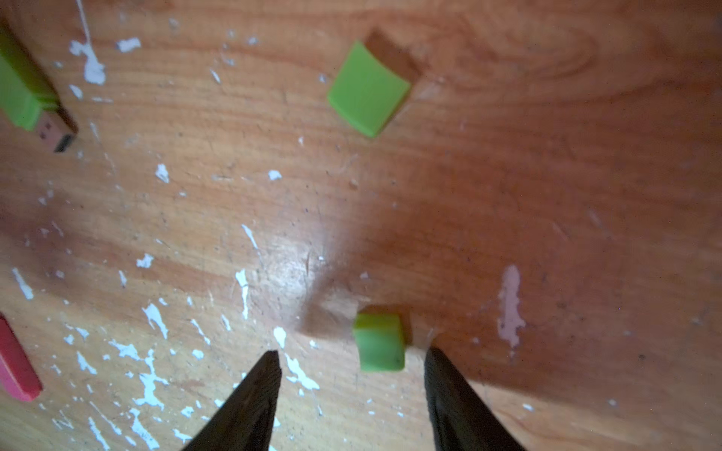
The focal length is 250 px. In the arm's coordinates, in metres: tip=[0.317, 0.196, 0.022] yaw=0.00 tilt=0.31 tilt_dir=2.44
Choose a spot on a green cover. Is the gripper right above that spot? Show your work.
Green cover: pixel (367, 93)
Going straight down, the gripper lands at: (355, 364)
Error right in the image ≈ 0.004 m
Error up in the image ≈ 0.088 m
Image right, in the arm's axes = (cos(yaw), sin(yaw)) = (cos(0.00), sin(0.00)) = (1.000, 0.000)
Image up, in the arm's axes = (-sin(yaw), cos(yaw)) = (0.000, 1.000)
Move = error right * image right + error up * image up = 0.004 * (1.000, 0.000) + 0.088 * (0.000, 1.000) = (0.004, 0.088) m
Target = tip + move = (0.317, 0.196) + (0.004, 0.088) = (0.321, 0.284) m
Length of the move = sqrt(0.004^2 + 0.088^2) = 0.088 m
Lined up (within 0.02 m)? 0.088 >= 0.02, so no
